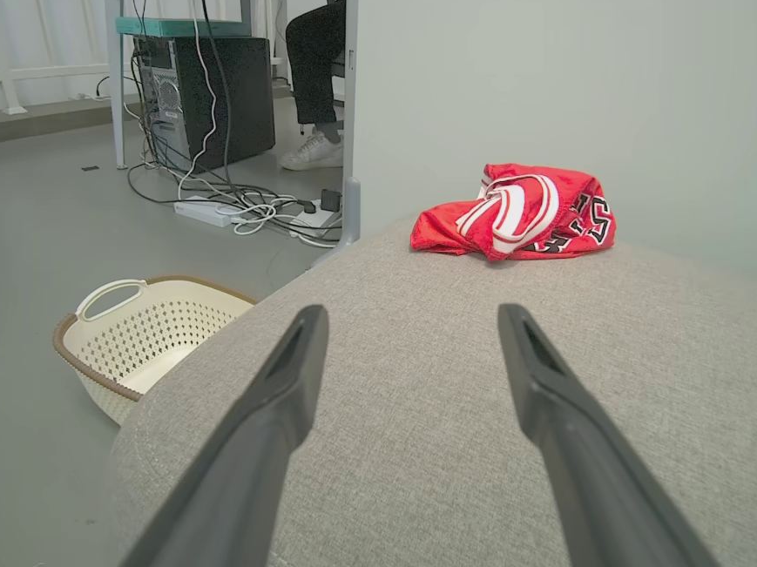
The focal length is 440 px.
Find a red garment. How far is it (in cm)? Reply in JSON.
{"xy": [537, 216], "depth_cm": 42.1}
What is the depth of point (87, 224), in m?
1.269
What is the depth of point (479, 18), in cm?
75.3
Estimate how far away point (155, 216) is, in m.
1.344
